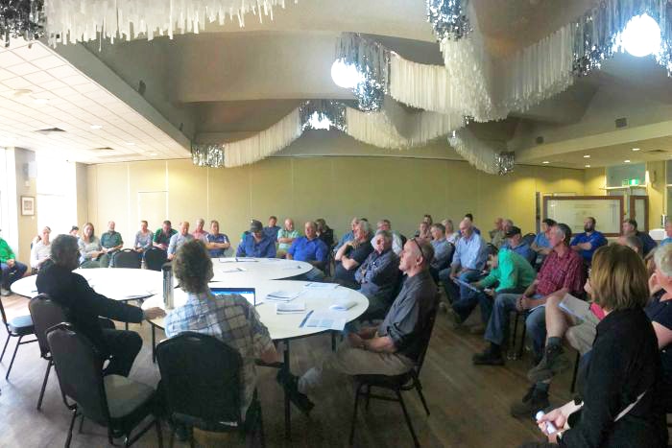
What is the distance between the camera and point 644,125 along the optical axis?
7.62m

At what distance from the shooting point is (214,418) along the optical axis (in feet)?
6.07

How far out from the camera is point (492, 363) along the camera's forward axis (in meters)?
3.73

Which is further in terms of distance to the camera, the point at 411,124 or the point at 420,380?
the point at 411,124

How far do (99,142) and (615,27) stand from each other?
822 cm

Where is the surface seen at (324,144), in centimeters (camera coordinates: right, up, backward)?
(-29, 213, -1034)

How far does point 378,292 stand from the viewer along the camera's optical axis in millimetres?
3928

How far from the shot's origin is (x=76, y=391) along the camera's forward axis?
2.02 metres

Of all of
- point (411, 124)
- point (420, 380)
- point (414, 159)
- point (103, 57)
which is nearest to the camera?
point (420, 380)

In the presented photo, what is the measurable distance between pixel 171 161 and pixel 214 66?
13.8 feet

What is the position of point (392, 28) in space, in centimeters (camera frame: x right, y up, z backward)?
(55, 191, -378)

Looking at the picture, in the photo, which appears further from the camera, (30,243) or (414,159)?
(414,159)

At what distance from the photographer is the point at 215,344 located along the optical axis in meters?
1.68

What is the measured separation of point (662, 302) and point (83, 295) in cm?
355

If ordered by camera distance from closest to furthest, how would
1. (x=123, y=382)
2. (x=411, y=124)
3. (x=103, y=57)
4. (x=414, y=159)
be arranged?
(x=123, y=382), (x=103, y=57), (x=411, y=124), (x=414, y=159)

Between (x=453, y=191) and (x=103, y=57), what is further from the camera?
(x=453, y=191)

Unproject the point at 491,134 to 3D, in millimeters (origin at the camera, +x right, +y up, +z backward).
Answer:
(4516, 2600, -11281)

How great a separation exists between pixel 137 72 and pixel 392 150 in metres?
6.51

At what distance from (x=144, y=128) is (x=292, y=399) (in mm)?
5574

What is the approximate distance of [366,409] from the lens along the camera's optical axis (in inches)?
114

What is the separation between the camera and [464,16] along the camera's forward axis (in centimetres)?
279

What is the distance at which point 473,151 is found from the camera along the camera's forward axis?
906cm

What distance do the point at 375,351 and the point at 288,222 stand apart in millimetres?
6196
